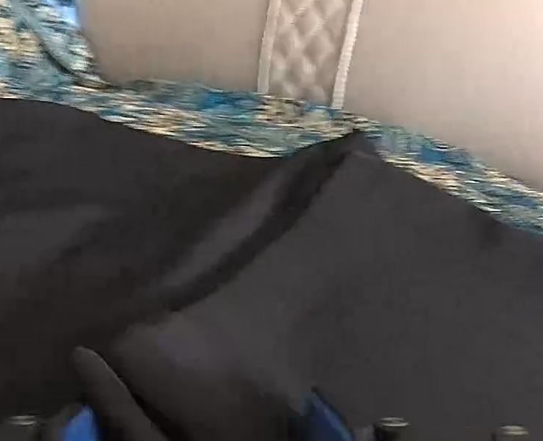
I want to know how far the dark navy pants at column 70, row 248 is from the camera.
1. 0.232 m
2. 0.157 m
1
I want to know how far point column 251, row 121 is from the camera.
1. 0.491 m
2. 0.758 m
1
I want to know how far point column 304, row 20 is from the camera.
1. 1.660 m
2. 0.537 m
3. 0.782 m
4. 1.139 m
2
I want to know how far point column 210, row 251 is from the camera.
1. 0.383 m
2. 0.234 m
2
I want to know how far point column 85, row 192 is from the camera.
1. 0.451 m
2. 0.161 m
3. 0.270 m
3
